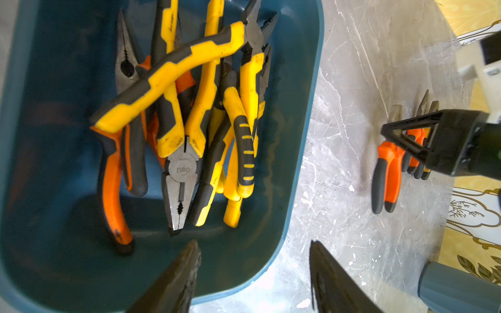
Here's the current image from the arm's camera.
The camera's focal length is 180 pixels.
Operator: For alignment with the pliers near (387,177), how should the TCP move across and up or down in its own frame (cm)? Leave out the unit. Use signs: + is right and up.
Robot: [20.7, -6.7]
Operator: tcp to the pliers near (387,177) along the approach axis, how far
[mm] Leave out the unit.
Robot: 160
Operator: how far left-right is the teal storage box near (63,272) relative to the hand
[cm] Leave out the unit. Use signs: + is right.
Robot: -10.9
